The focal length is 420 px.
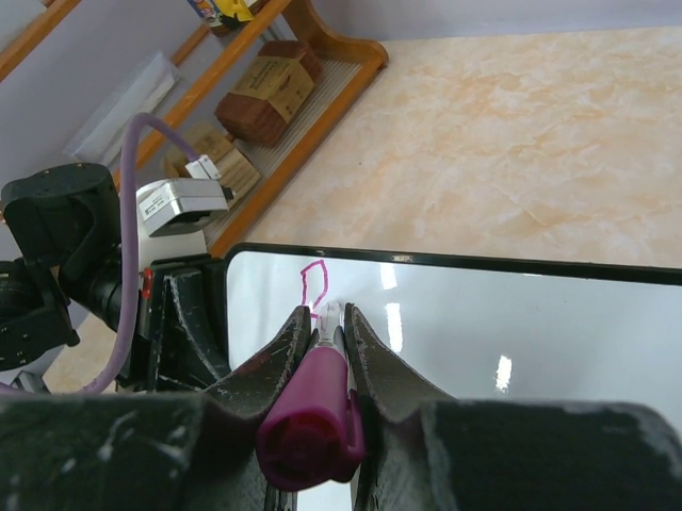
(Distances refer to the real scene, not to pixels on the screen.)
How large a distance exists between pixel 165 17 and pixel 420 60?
1.354ft

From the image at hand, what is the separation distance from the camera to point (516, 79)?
0.48m

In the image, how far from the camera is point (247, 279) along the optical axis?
10.33 inches

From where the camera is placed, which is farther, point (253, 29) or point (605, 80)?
point (253, 29)

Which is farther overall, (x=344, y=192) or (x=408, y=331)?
(x=344, y=192)

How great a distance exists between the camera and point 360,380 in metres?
0.09

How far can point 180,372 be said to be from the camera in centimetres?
28.8

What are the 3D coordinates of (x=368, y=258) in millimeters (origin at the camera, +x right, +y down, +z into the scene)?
(14, 0, 208)

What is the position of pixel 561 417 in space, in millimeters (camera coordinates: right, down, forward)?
(18, 13, 33)

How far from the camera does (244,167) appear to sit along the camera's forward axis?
1.845 feet

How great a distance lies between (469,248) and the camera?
1.316ft

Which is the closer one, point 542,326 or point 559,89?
point 542,326

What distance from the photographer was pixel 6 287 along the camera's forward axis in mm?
290

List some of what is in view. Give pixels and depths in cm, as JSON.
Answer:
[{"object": "whiteboard", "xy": [512, 341], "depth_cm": 17.0}, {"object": "magenta marker", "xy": [314, 416], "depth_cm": 6.0}]

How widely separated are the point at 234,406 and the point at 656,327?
14.4cm

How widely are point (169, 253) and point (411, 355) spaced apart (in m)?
0.18

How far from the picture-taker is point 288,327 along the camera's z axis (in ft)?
0.40

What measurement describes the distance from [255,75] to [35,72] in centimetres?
29.6
